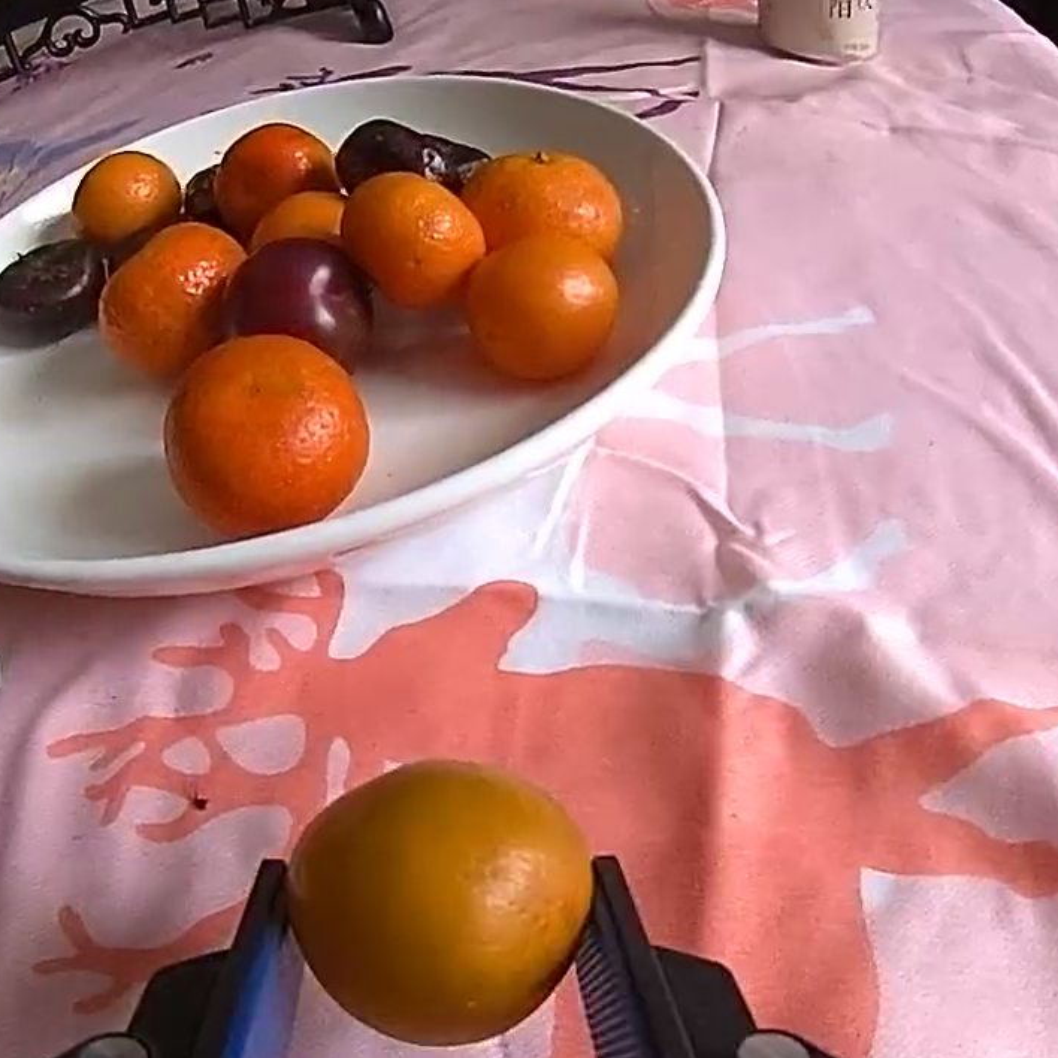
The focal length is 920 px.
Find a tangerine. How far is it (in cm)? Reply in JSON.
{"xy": [263, 435], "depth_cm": 17.7}
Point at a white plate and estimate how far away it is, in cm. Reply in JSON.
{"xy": [14, 462], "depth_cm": 23.7}
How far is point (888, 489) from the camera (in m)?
0.192
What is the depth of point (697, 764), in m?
0.162
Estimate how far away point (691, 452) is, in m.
0.208
